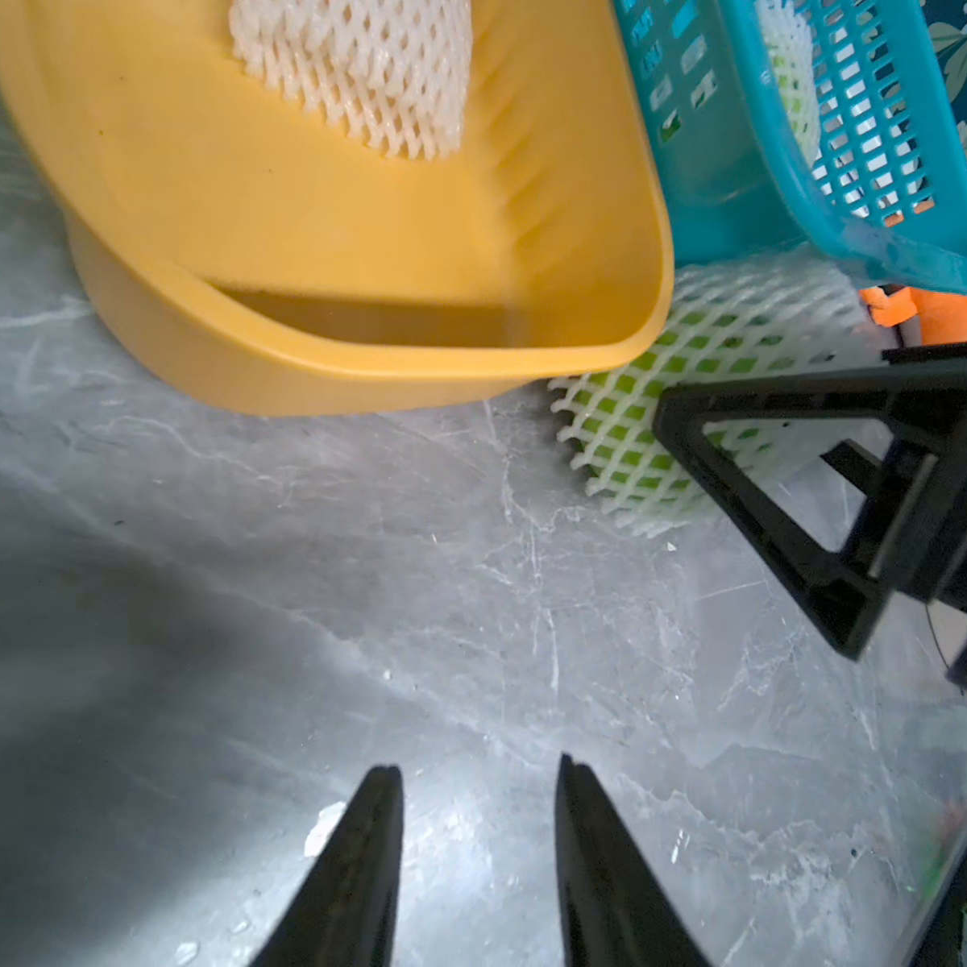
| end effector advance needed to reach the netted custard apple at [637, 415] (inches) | 4.7 |
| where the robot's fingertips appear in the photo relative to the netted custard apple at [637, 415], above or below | below |
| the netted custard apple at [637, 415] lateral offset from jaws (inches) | 2.1 to the right |
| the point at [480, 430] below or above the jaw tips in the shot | above |
